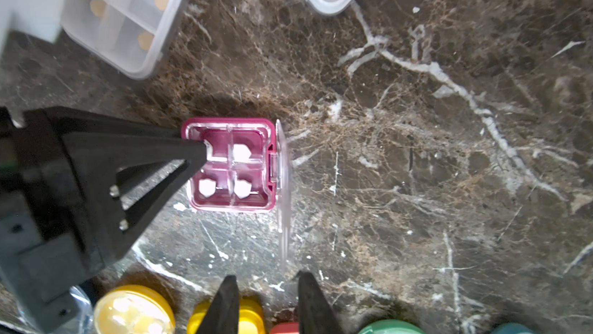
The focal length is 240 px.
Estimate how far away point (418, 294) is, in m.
0.213
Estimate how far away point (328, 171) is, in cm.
18.9
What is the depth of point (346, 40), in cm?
16.4
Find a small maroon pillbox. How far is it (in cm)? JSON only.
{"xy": [231, 164], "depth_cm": 18.3}
